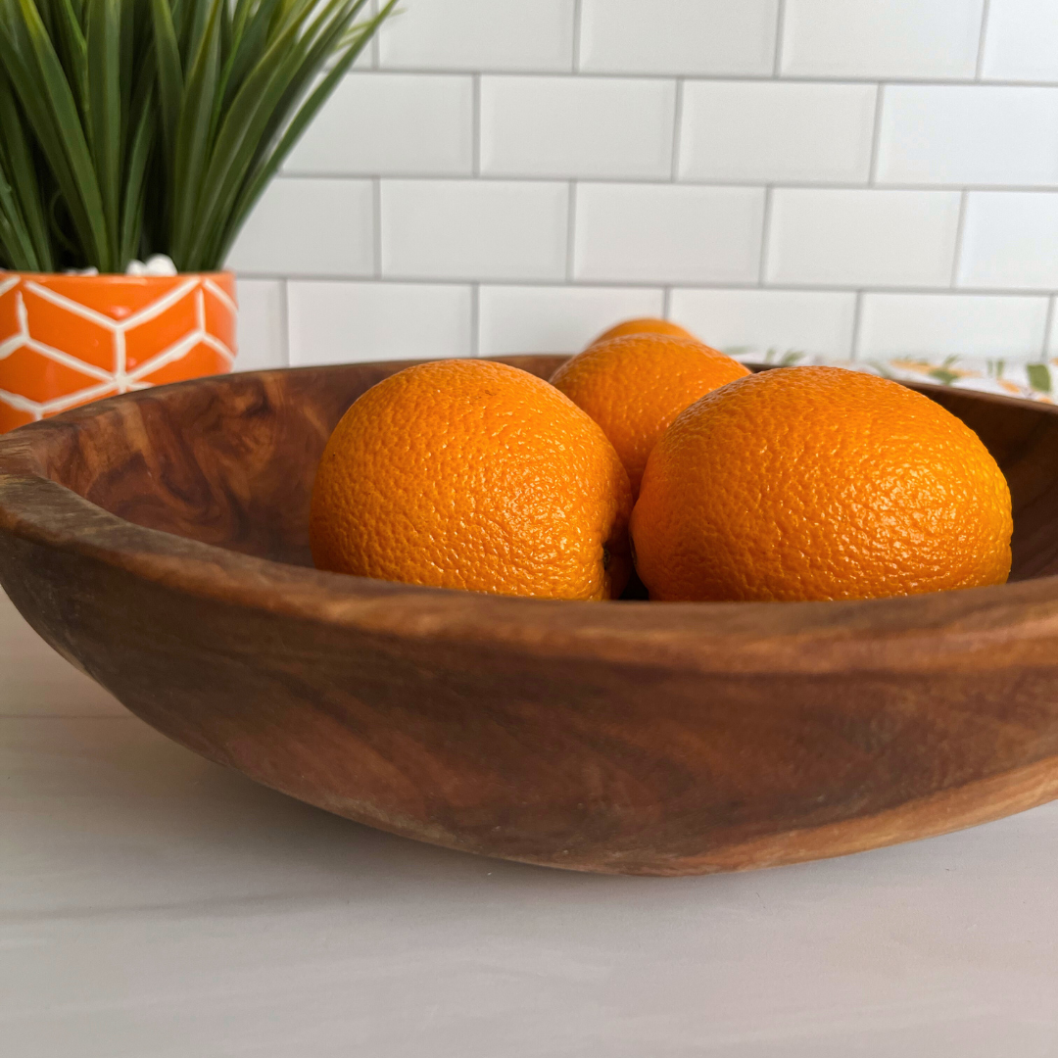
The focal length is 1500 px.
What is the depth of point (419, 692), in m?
0.554
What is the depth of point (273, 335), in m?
1.238
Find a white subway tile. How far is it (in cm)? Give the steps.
Pixel: (777, 131)
Edge pixels: (682, 131), (872, 131)
Apparent span = 872 - 682 = 190 px
Actual span ≈ 15.0 cm
Distance = focal length · actual span / apparent span = 1500 · 15.0 / 190 = 118.4 cm
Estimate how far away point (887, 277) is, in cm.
122.8
